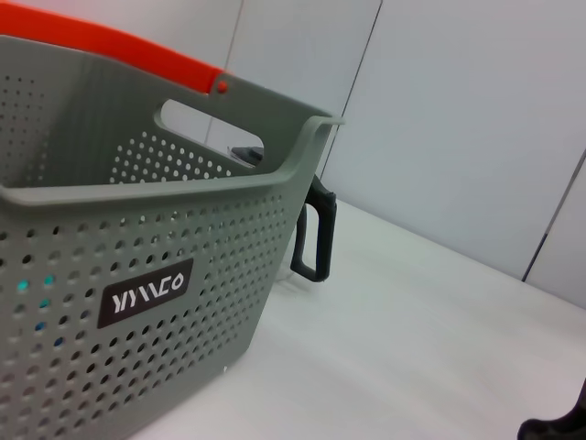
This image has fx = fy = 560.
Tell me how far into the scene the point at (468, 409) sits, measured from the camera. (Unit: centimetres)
46.0 cm
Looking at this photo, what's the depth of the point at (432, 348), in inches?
21.5 in
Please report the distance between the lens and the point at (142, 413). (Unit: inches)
12.0 in
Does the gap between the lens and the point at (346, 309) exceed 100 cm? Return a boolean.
false
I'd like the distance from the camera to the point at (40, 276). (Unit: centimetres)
20.7 cm
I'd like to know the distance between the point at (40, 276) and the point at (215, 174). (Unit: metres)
0.257 m
